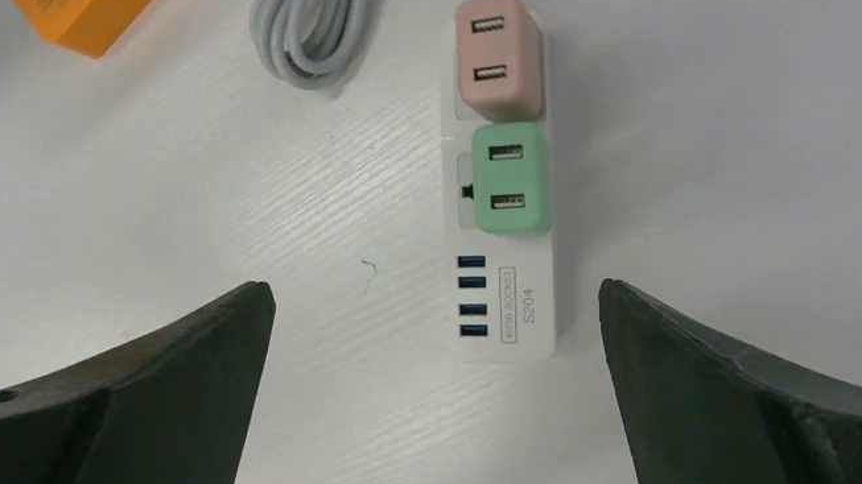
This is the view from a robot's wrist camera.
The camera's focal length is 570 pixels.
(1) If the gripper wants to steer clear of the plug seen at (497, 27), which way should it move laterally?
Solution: Left
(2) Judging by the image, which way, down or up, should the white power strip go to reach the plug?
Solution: Up
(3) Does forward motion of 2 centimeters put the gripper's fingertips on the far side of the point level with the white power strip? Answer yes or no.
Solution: No
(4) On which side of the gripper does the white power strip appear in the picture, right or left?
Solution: Right
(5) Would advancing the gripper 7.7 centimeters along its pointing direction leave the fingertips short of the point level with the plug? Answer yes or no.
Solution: Yes
